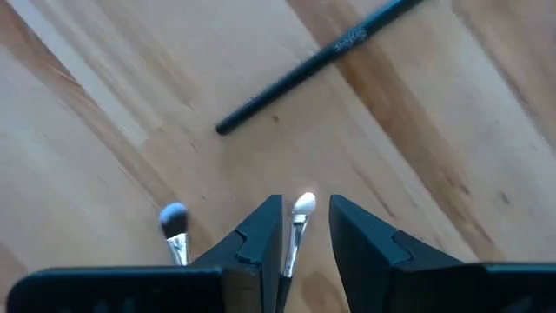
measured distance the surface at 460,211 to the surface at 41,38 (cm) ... 18.8
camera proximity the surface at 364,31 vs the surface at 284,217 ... surface at 364,31
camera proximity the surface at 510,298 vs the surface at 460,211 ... surface at 510,298
